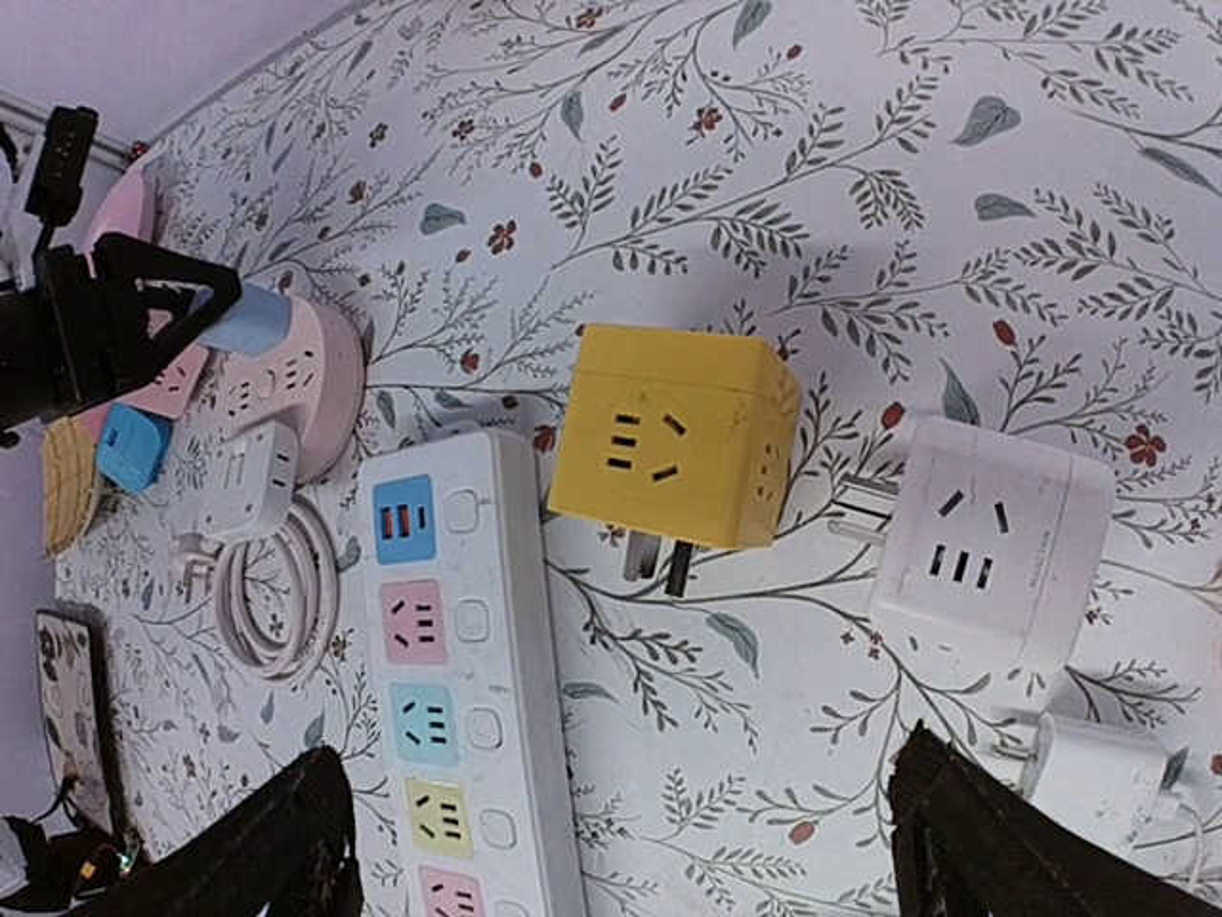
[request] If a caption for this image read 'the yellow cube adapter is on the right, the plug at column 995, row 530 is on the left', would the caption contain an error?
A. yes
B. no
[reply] A
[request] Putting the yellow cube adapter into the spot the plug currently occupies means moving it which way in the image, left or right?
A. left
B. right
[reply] B
